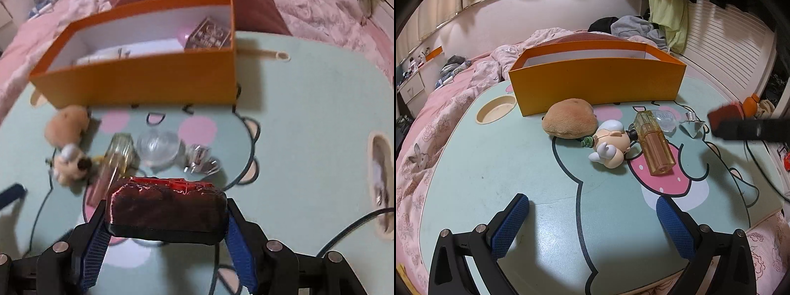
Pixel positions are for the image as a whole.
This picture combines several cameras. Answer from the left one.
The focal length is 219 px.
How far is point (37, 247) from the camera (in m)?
0.175
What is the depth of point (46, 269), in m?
0.060
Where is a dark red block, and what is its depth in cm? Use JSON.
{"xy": [167, 211], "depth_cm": 10.0}
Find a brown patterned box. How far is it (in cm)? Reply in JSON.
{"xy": [207, 35], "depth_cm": 22.0}
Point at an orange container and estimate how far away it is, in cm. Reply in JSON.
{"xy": [138, 83], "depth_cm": 20.2}
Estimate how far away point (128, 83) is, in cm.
20.4
